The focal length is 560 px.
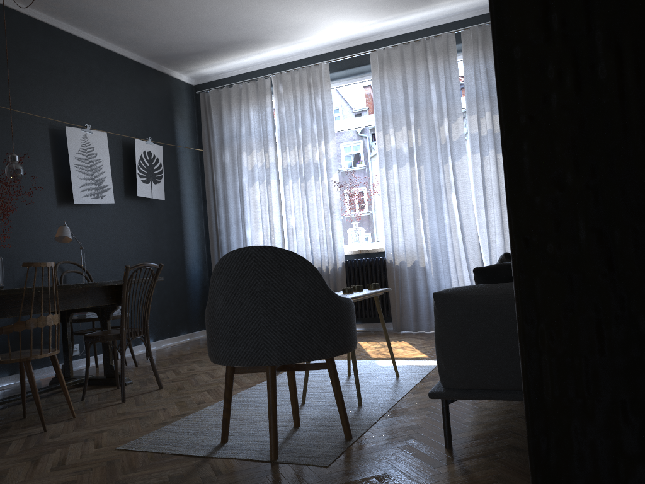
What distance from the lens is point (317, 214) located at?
573 cm

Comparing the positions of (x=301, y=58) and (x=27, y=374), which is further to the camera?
(x=301, y=58)

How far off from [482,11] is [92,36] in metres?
3.64

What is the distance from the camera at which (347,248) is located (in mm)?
6045

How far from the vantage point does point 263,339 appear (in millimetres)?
2107

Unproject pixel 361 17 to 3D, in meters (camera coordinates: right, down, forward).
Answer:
(0.36, -2.19, 5.25)

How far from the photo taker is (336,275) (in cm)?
565

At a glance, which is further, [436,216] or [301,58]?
[301,58]

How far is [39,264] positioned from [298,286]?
5.12 ft

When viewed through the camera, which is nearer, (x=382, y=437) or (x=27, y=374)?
(x=382, y=437)

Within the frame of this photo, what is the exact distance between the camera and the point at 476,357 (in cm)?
196

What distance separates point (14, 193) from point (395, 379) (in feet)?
9.75

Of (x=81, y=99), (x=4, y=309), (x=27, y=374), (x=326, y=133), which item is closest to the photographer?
(x=27, y=374)

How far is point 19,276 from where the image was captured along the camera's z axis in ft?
14.2

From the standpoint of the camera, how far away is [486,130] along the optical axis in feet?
16.6

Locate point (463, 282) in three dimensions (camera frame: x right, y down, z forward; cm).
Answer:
(129, 28, 512)

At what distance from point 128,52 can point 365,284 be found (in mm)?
3318

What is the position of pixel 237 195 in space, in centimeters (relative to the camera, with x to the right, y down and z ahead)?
(-94, -61, 620)

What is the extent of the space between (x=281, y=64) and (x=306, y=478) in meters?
5.10

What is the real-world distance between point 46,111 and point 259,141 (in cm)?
215

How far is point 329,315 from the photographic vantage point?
2.18m

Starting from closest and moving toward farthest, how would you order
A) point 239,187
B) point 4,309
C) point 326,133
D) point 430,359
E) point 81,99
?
point 4,309, point 430,359, point 81,99, point 326,133, point 239,187

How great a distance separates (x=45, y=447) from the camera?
2508mm
